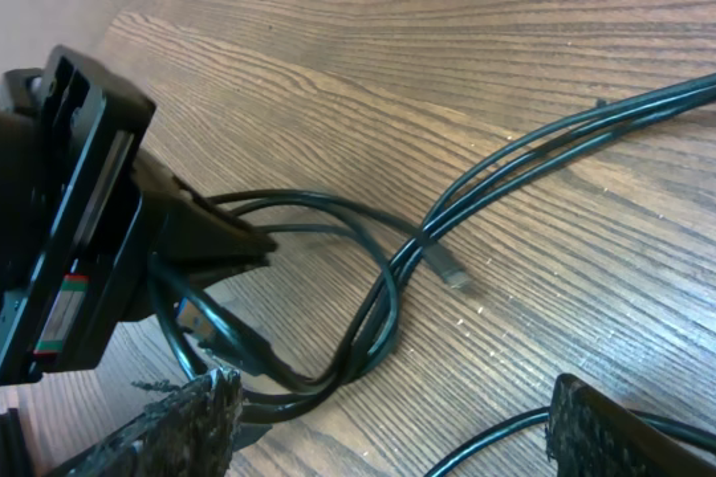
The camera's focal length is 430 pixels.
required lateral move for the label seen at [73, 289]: Left
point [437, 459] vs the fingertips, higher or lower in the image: Lower
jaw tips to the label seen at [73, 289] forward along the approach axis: 1.7 in
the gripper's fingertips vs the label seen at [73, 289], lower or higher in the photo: Lower
